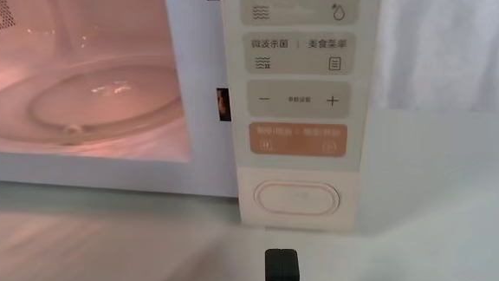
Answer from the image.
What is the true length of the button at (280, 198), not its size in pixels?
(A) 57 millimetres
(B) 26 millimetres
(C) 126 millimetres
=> A
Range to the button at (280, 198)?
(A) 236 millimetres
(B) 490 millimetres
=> A
